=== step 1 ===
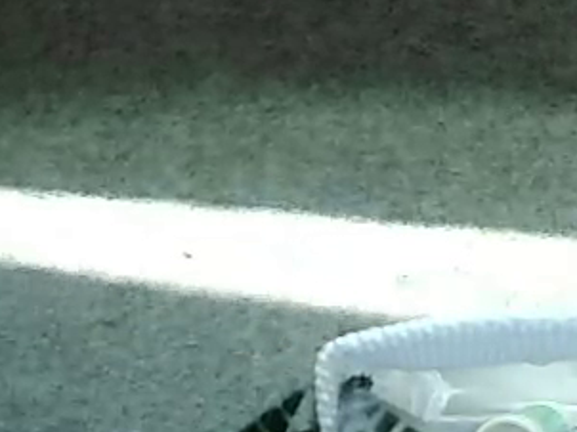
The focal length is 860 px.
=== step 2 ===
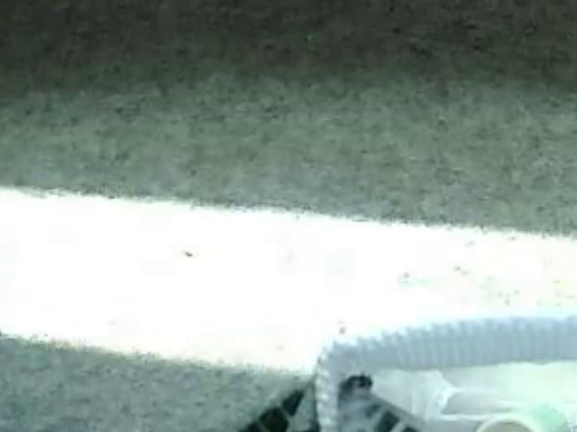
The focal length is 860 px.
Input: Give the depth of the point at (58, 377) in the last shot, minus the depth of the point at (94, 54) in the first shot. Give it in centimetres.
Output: -5.6 centimetres.
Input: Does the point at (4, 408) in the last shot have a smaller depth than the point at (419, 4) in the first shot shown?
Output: Yes.
